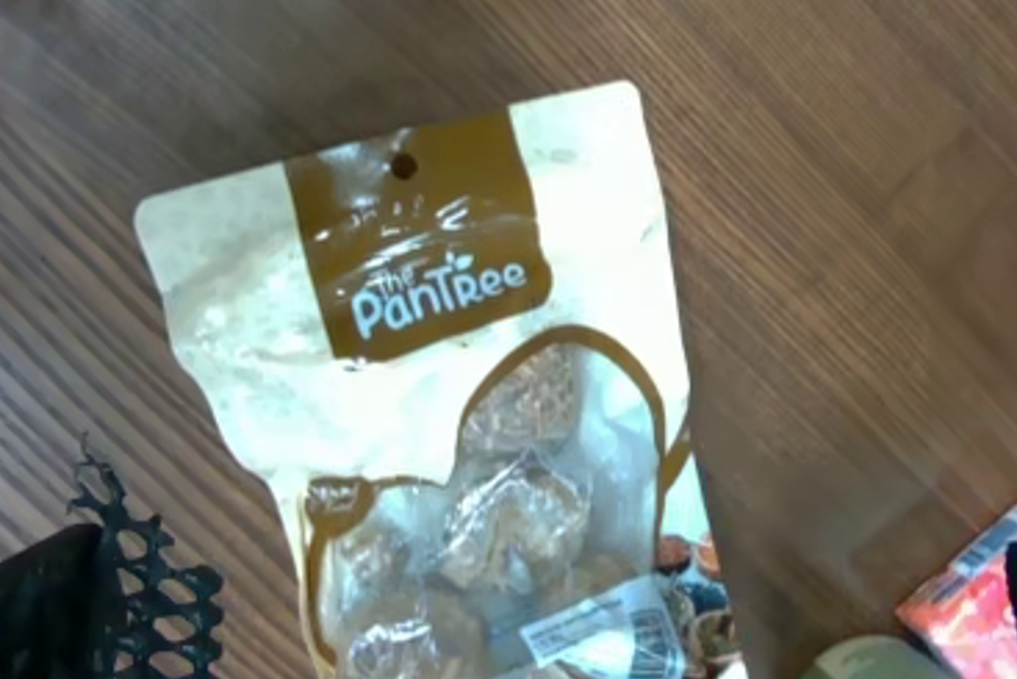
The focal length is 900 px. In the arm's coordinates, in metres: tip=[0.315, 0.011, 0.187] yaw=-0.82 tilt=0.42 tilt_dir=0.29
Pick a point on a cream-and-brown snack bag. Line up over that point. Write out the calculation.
Cream-and-brown snack bag: pixel (417, 278)
Spot straight below the gripper: (455, 323)
Offset right in the image ≈ -0.011 m
Offset up in the image ≈ 0.013 m
Image right, in the arm's axes = (cos(yaw), sin(yaw)) = (cos(-0.82), sin(-0.82)) = (0.682, -0.731)
Image up, in the arm's axes = (-sin(yaw), cos(yaw)) = (0.731, 0.682)
Move = offset right · image right + offset up · image up = -0.011 · (0.682, -0.731) + 0.013 · (0.731, 0.682) = (0.002, 0.017) m
New position = tip + move = (0.315, 0.011) + (0.002, 0.017) = (0.317, 0.028) m
Length of the move = √(0.002² + 0.017²) = 0.017 m
Lined up before moving (within 0.02 m)? 0.017 < 0.02, so yes
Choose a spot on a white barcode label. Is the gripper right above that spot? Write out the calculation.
White barcode label: pixel (608, 638)
Spot straight below the gripper: (455, 323)
Offset right in the image ≈ 0.045 m
Offset up in the image ≈ -0.095 m
Image right, in the arm's axes = (cos(yaw), sin(yaw)) = (cos(-0.82), sin(-0.82)) = (0.682, -0.731)
Image up, in the arm's axes = (-sin(yaw), cos(yaw)) = (0.731, 0.682)
Move = offset right · image right + offset up · image up = 0.045 · (0.682, -0.731) + (-0.095) · (0.731, 0.682) = (-0.039, -0.098) m
New position = tip + move = (0.315, 0.011) + (-0.039, -0.098) = (0.276, -0.087) m
Length of the move = √((-0.039)² + (-0.098)²) = 0.105 m
Lined up (within 0.02 m)? 0.105 ≥ 0.02, so no
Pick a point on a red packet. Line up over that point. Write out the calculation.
Red packet: pixel (957, 616)
Spot straight below the gripper: (455, 323)
Offset right in the image ≈ 0.184 m
Offset up in the image ≈ -0.115 m
Image right, in the arm's axes = (cos(yaw), sin(yaw)) = (cos(-0.82), sin(-0.82)) = (0.682, -0.731)
Image up, in the arm's axes = (-sin(yaw), cos(yaw)) = (0.731, 0.682)
Move = offset right · image right + offset up · image up = 0.184 · (0.682, -0.731) + (-0.115) · (0.731, 0.682) = (0.041, -0.213) m
New position = tip + move = (0.315, 0.011) + (0.041, -0.213) = (0.356, -0.202) m
Length of the move = √(0.041² + (-0.213)²) = 0.217 m
Lined up before moving (within 0.02 m)? 0.217 ≥ 0.02, so no
